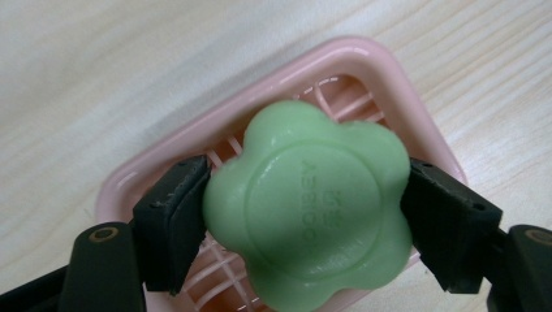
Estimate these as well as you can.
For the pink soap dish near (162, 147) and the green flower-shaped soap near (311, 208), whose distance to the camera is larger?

the pink soap dish

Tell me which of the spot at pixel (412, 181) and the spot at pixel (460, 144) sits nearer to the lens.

the spot at pixel (412, 181)

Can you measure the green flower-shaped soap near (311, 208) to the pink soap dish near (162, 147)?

5.9 centimeters

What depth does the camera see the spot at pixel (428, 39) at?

13.1 centimeters

